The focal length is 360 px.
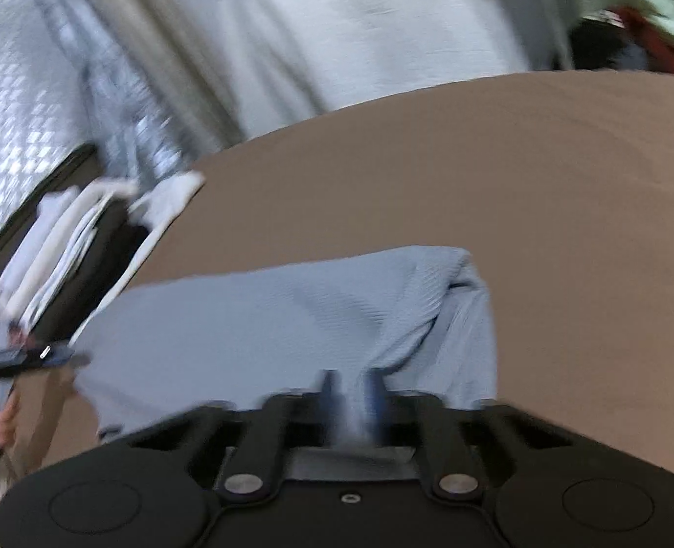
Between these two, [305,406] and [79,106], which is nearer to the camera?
[305,406]

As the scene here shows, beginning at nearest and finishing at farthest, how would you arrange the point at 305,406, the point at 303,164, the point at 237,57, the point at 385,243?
1. the point at 305,406
2. the point at 385,243
3. the point at 303,164
4. the point at 237,57

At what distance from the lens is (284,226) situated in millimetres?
444

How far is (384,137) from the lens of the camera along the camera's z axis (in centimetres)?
49.3

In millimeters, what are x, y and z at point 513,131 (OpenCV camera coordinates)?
(201, -167, 359)

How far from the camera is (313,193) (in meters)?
0.47

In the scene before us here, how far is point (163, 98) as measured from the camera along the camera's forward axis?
4.088 ft

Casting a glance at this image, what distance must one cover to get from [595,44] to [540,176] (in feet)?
2.28

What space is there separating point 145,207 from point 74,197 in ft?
0.59

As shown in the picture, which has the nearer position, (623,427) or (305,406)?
(305,406)

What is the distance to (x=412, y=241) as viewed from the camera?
1.018ft

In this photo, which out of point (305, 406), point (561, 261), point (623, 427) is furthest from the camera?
point (561, 261)

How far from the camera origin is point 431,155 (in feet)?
1.32

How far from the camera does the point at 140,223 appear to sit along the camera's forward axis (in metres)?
0.70

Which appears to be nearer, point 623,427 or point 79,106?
point 623,427

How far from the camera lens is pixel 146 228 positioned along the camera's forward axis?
0.71 metres

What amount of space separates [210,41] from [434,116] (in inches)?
52.13

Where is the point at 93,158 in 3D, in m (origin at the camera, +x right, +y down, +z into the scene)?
(-1.007, -0.496, 1.199)

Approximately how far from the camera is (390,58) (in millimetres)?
746

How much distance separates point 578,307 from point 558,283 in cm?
2.4

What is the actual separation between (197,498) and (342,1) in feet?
3.15

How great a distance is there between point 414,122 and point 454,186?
0.664ft

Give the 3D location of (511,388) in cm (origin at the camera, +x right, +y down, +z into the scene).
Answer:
(9.8, 6.3, 18.0)
